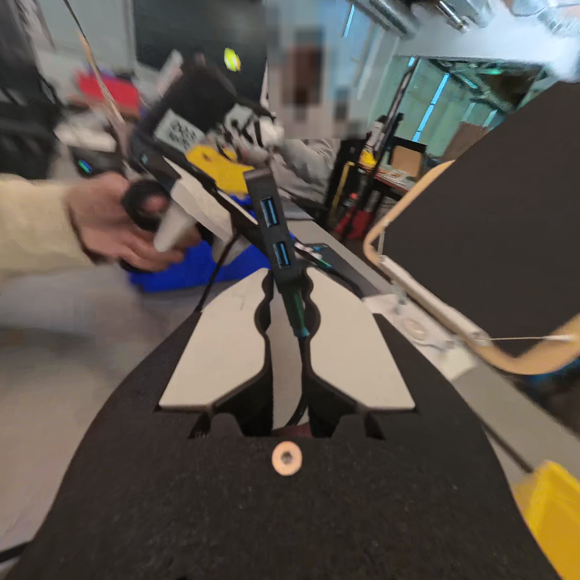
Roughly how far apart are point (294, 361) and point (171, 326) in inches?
7.73

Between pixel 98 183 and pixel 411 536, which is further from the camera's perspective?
pixel 98 183

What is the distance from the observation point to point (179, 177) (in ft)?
0.579

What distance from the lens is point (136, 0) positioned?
2.433 m

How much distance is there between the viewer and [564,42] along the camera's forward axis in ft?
10.768

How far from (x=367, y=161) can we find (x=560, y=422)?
9.079ft

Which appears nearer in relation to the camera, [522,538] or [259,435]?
[522,538]

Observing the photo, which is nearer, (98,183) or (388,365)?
(388,365)

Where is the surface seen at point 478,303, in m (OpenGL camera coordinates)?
(0.275, -0.019, -0.354)

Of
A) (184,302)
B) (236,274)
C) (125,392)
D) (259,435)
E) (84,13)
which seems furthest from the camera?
(84,13)

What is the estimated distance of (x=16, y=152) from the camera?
3.456ft

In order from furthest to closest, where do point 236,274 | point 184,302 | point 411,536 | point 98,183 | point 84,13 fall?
point 84,13, point 236,274, point 184,302, point 98,183, point 411,536

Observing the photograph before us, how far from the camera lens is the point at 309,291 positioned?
0.117 metres

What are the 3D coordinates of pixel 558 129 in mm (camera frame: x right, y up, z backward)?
(434, 259, -394)

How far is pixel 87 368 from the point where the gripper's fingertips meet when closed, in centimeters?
29.9

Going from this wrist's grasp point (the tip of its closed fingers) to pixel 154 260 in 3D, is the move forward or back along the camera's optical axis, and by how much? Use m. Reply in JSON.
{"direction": "forward", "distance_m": 0.099}

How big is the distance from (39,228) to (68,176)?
639 mm

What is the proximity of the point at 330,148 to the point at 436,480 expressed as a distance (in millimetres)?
1307

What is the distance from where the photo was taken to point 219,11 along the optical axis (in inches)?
107.08

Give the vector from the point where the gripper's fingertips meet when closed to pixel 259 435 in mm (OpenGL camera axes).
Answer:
(-35, -180, -141)

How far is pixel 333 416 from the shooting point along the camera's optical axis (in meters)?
0.071

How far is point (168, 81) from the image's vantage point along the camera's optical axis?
159.6 cm

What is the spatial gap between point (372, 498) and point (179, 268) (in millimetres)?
416

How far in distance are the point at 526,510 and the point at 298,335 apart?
0.268 m

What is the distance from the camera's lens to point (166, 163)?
18.2 cm

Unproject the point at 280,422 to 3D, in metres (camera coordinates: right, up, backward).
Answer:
(-0.012, -0.165, -0.304)

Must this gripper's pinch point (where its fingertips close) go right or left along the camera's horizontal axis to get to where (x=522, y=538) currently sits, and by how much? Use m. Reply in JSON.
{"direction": "right", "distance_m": 0.041}
